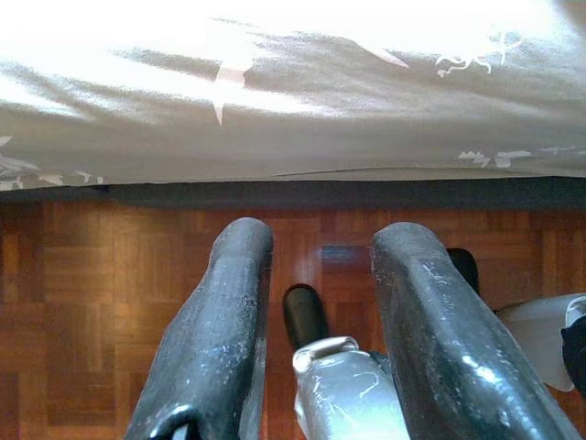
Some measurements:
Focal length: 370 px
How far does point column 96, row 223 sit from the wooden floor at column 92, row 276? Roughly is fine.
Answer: ~10 cm
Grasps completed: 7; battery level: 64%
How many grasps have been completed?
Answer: Seven grasps have been completed.
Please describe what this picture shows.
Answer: The picture shows two dark gripper fingers above a reddish-brown wooden floor, with a shiny, pale patterned fabric across the top and silver and black parts below.
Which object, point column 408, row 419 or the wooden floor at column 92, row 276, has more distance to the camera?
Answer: The wooden floor at column 92, row 276
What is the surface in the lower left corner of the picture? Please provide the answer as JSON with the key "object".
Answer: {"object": "wooden floor"}
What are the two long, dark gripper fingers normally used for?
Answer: They are normally used for grasping and holding objects.
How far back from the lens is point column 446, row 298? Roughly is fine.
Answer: ~6 cm
